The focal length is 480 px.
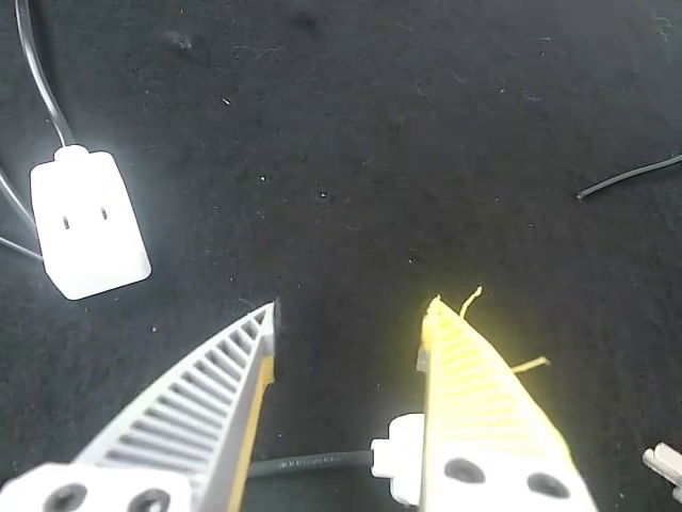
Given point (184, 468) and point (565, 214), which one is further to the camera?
point (565, 214)

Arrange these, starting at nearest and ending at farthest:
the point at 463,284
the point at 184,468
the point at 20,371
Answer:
the point at 184,468 < the point at 20,371 < the point at 463,284

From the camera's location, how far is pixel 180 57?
0.236m

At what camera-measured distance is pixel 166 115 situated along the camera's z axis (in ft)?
0.718

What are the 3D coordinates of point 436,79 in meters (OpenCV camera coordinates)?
(0.058, -0.092, 0.263)

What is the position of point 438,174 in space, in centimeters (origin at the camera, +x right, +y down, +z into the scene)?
(5.3, -3.6, 23.4)

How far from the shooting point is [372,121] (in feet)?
0.790

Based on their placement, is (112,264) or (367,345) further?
(367,345)

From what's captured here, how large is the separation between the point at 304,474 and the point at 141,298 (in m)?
0.085

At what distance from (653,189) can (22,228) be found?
0.297 metres

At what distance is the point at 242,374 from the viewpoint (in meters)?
0.095

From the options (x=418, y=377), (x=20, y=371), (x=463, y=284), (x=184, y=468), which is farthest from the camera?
(x=463, y=284)

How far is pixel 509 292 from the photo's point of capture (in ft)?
0.699

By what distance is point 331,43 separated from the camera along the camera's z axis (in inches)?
10.24

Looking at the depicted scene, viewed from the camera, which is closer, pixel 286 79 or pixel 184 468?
pixel 184 468

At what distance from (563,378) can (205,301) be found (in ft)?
0.483

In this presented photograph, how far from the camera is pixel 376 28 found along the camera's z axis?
0.892ft

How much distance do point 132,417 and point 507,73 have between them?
0.882 ft

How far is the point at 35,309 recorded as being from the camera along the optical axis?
0.170 meters

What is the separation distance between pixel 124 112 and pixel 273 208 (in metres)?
0.080

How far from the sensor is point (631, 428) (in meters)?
0.195

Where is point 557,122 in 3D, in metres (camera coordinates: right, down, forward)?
(0.125, -0.069, 0.267)

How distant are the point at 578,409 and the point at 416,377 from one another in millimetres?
68
